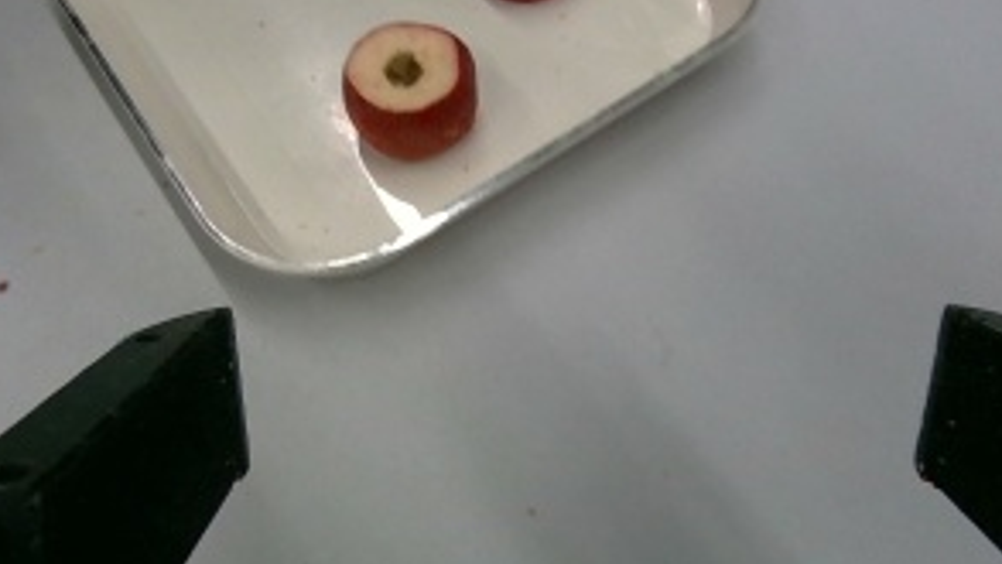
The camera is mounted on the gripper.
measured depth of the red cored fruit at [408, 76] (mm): 171
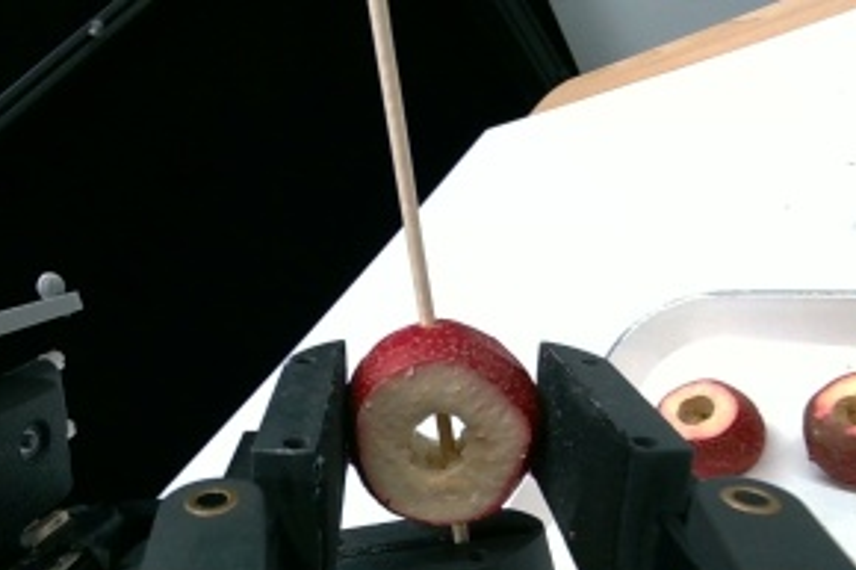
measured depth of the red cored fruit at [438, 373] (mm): 83
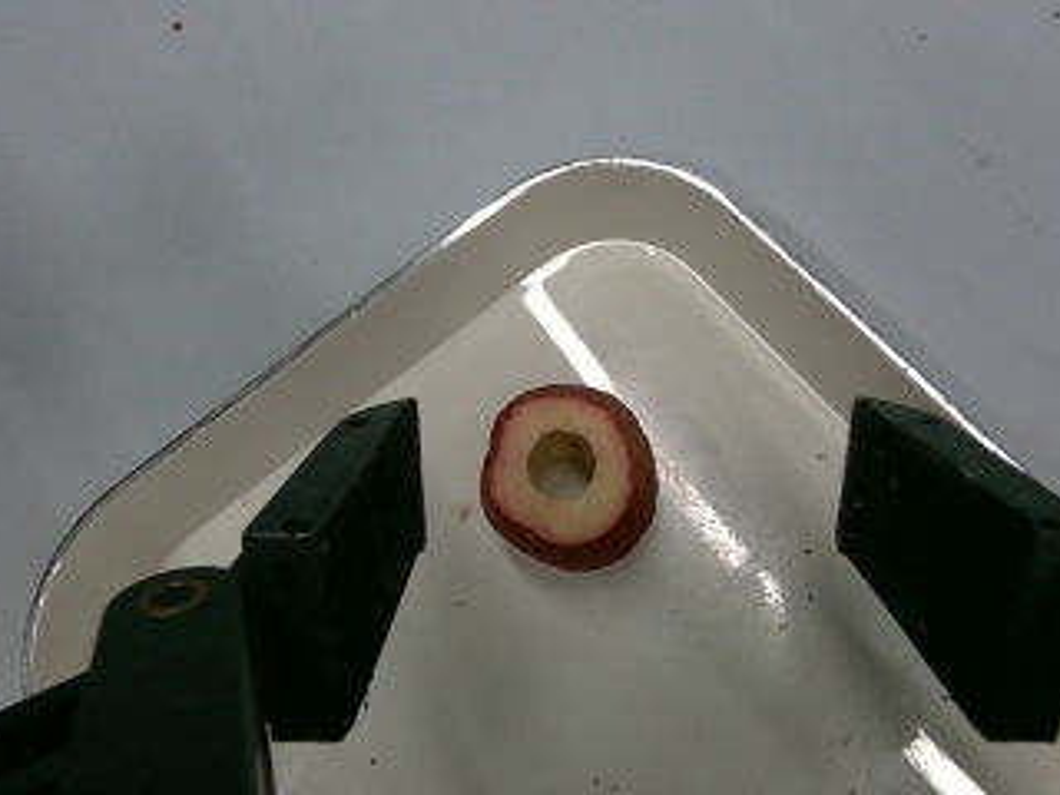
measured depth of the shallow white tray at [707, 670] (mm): 121
